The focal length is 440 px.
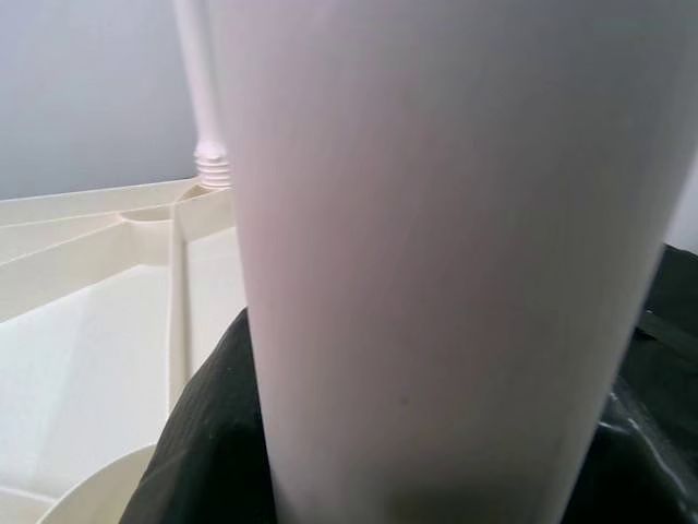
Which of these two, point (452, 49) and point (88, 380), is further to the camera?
point (88, 380)

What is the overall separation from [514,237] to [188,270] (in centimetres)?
23.7

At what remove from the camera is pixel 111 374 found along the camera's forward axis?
0.598 ft

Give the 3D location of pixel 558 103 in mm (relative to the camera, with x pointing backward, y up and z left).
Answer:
(-41, 14, -20)

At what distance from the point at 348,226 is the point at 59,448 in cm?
15.6

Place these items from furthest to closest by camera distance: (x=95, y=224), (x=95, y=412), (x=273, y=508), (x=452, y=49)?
(x=95, y=224) > (x=95, y=412) > (x=273, y=508) > (x=452, y=49)

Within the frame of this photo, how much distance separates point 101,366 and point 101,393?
18mm

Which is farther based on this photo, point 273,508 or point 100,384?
point 100,384

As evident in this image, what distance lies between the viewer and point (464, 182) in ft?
0.144

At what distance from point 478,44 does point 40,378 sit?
21.1 centimetres

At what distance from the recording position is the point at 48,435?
0.154 metres

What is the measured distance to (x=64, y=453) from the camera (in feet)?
0.479

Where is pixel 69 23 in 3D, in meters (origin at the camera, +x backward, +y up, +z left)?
(-0.350, 0.184, 0.223)

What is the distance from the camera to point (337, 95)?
0.143 ft

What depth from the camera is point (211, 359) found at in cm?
6.7

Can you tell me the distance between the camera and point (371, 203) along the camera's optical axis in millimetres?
46

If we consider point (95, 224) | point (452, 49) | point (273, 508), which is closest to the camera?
point (452, 49)

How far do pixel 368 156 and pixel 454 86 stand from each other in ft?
0.034

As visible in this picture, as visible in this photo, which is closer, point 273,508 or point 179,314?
point 273,508

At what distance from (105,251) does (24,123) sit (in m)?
0.199

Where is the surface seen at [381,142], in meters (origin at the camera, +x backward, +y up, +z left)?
(-0.044, 0.011, -0.003)

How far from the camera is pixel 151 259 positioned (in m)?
0.268

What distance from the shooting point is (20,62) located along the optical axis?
349mm
